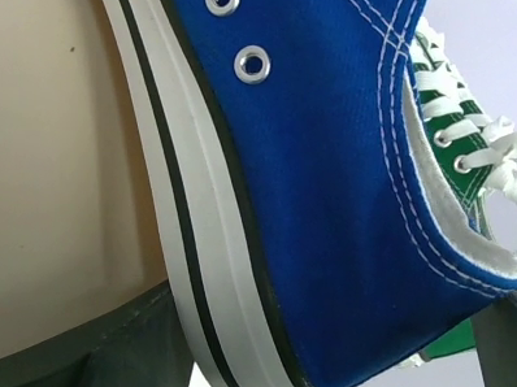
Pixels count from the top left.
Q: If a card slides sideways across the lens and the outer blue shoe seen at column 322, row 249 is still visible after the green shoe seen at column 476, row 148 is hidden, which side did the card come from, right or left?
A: Right.
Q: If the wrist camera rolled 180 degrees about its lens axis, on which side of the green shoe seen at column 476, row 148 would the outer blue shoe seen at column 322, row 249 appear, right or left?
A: Right.
